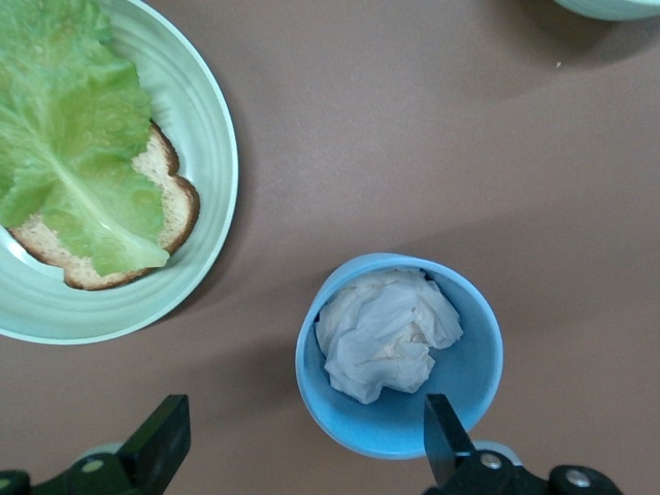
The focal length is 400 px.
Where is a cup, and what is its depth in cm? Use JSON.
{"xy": [384, 428], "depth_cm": 17.2}
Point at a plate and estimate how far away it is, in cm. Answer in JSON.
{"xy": [44, 311], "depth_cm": 23.5}
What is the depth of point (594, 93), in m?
0.243
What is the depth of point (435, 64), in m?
0.240
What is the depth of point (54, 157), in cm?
20.5
